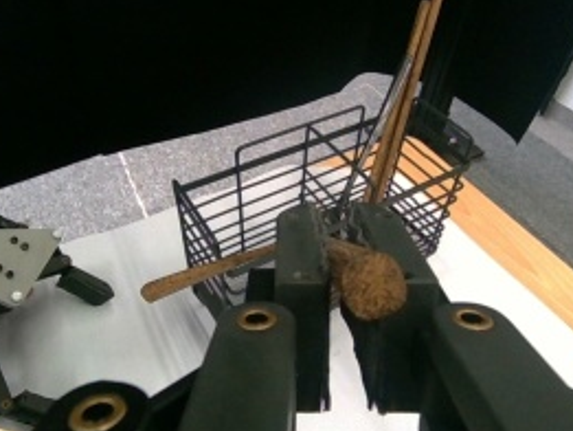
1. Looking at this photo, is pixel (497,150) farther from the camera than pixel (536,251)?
Yes
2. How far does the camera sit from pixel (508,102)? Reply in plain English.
In camera coordinates, pixel (508,102) has a depth of 1380mm.
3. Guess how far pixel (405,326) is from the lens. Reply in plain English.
Seen from the camera, pixel (405,326) lies at a depth of 77mm.
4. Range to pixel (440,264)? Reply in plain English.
Measured from the camera, pixel (440,264) is 446mm away.
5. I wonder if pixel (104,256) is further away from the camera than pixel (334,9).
No
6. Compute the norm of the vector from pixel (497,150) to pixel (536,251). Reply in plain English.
The Euclidean distance from pixel (497,150) to pixel (536,251) measures 1274mm.
